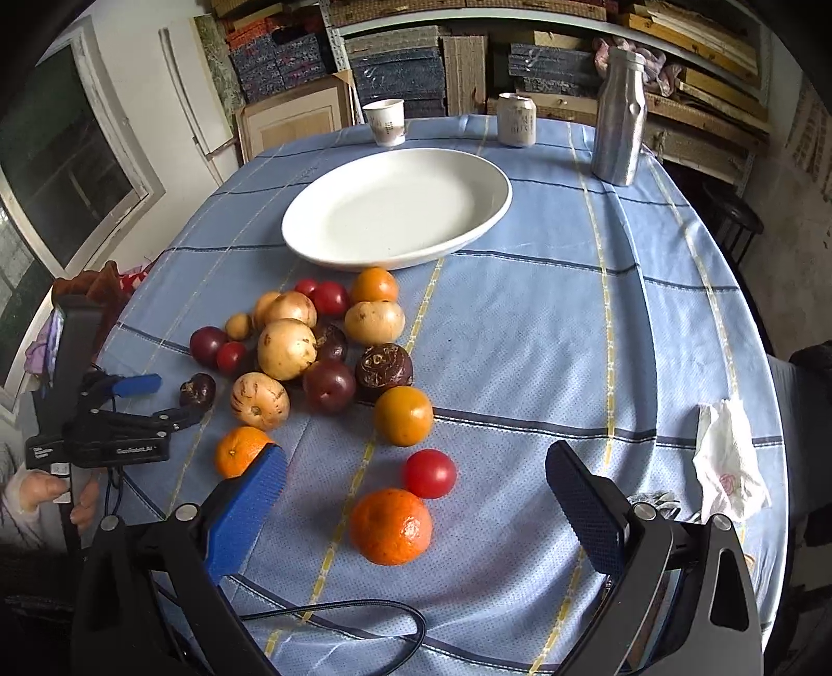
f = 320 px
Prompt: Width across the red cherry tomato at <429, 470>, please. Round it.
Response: 3 cm.

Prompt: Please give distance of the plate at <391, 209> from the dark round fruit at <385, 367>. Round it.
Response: 22 cm.

